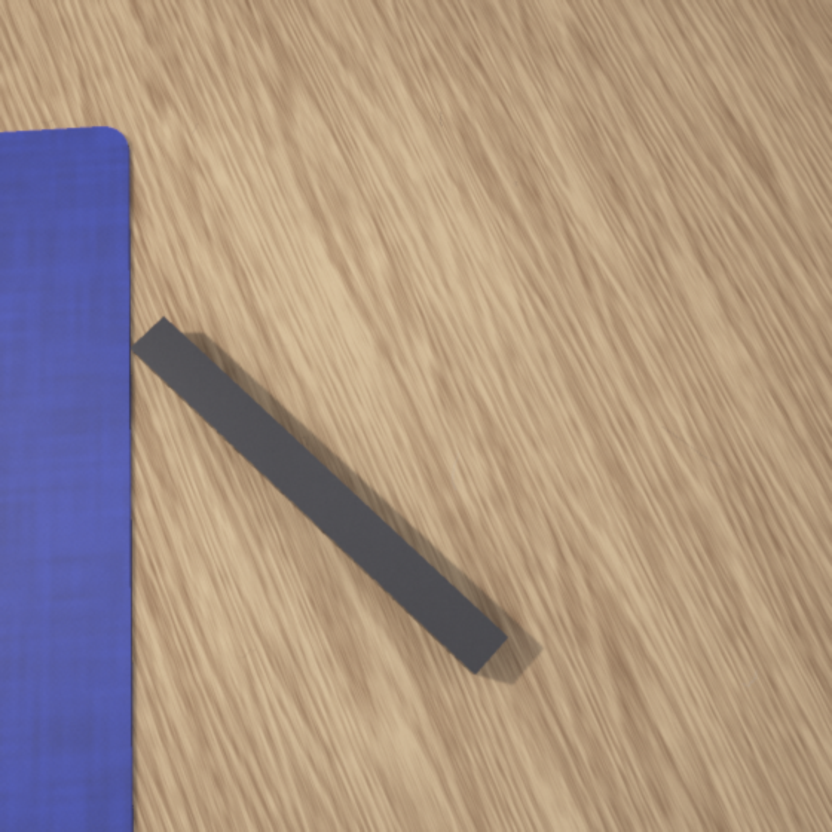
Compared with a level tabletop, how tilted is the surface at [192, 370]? 0°
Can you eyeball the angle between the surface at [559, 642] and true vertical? 90°
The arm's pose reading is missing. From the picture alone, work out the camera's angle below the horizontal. 76°
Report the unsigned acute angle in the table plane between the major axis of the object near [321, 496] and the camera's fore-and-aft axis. 51°
